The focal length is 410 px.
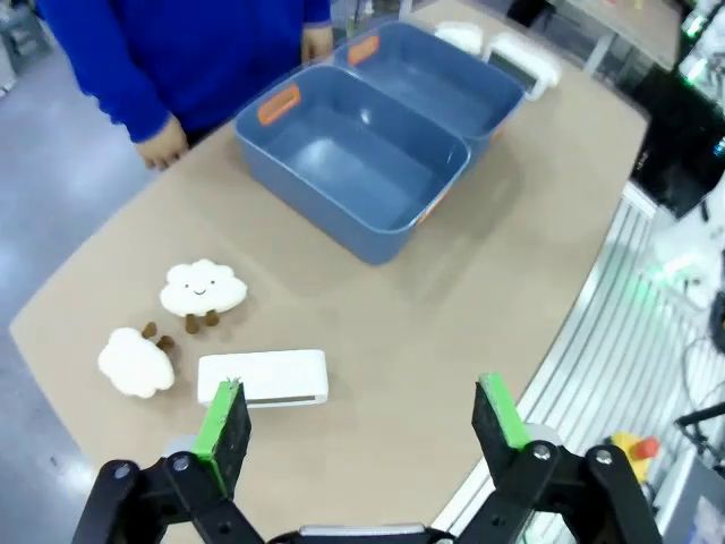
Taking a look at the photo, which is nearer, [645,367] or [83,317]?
[83,317]

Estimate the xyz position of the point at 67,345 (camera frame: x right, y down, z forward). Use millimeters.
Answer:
(-390, 88, 441)

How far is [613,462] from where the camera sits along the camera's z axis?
0.278ft

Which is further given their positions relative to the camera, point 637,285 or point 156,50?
point 637,285

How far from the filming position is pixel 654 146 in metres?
1.549

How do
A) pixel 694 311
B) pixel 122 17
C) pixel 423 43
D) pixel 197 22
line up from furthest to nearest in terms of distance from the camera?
1. pixel 694 311
2. pixel 423 43
3. pixel 197 22
4. pixel 122 17

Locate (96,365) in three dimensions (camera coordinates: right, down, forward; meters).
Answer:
(-0.336, 0.110, 0.438)

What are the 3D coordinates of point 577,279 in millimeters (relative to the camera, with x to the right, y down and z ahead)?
(325, 2, 563)

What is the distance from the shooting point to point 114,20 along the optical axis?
0.431m

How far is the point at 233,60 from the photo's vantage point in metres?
0.641

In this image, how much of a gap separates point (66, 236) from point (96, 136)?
58.4cm

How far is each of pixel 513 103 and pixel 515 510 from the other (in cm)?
67.0

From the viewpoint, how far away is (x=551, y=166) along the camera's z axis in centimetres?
65.3

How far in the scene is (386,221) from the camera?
0.564 metres

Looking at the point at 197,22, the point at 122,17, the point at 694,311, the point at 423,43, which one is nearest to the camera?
the point at 122,17

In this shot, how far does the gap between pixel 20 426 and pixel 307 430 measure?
58.19 inches

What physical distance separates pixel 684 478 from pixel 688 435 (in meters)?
0.106

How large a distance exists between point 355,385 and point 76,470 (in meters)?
1.315

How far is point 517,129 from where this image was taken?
2.229 feet

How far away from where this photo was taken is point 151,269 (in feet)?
1.642

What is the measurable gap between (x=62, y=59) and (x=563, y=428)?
3259 millimetres

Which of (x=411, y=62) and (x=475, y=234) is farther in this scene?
(x=411, y=62)

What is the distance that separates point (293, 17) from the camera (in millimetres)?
680
